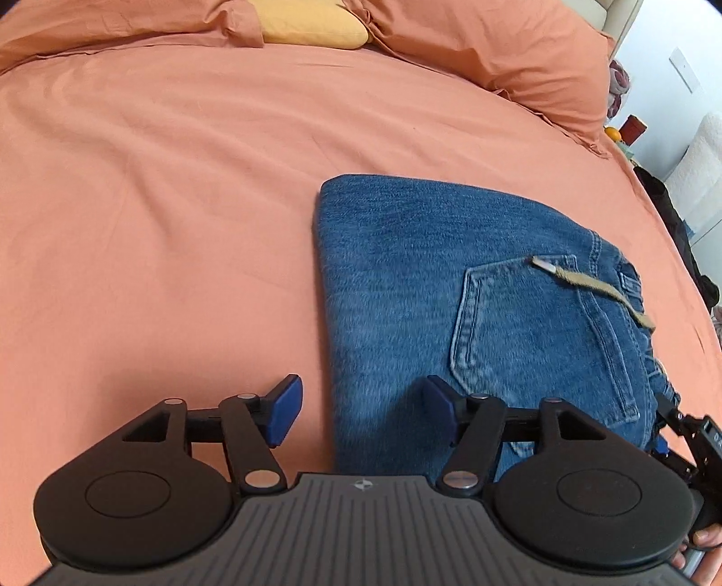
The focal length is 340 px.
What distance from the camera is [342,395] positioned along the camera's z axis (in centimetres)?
15.4

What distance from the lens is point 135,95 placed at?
0.779ft

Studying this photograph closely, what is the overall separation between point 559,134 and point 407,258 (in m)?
0.60

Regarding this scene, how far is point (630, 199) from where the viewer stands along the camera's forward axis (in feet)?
1.73

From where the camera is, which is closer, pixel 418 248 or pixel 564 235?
pixel 418 248

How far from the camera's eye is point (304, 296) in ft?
0.63

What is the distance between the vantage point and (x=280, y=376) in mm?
167

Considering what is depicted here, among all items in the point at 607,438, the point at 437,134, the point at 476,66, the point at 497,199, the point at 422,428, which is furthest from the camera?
the point at 476,66

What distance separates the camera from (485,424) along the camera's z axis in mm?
82

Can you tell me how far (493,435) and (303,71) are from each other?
0.41 m

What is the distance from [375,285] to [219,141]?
180 mm

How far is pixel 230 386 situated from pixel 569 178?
0.52 meters

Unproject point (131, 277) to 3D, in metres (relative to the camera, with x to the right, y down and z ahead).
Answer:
(-0.136, -0.014, 0.163)

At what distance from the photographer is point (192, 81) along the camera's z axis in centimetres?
26.9

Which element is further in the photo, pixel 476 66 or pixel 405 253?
pixel 476 66

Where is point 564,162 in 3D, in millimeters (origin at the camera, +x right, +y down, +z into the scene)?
(339, -233, 446)

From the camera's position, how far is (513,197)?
0.23 metres
